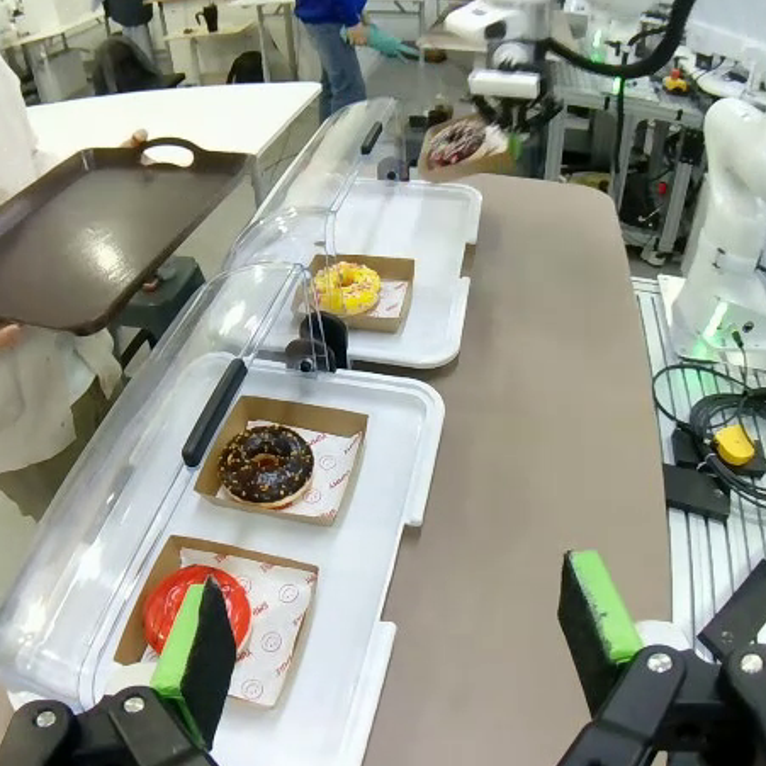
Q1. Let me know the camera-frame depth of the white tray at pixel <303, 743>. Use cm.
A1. 42 centimeters

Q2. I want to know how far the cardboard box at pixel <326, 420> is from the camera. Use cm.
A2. 64 centimeters

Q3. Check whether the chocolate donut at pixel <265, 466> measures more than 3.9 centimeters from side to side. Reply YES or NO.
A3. YES

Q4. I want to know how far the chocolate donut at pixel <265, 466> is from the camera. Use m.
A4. 0.59 meters

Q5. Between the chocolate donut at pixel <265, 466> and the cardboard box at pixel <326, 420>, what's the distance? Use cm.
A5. 9 centimeters

